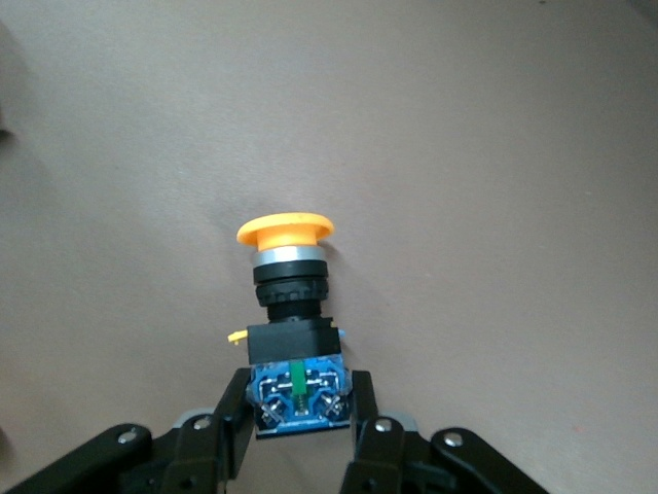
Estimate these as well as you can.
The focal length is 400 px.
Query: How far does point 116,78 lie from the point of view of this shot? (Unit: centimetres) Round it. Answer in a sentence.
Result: The depth is 19 cm.
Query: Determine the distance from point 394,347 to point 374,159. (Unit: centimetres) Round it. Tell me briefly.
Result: Straight line: 9 cm.
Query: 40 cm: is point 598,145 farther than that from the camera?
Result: no
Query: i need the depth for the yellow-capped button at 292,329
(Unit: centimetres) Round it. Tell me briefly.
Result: Roughly 14 cm from the viewpoint.
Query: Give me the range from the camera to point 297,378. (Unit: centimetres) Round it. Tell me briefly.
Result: Somewhere near 14 cm.
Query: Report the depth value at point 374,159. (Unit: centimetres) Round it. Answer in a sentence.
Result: I'd estimate 19 cm.
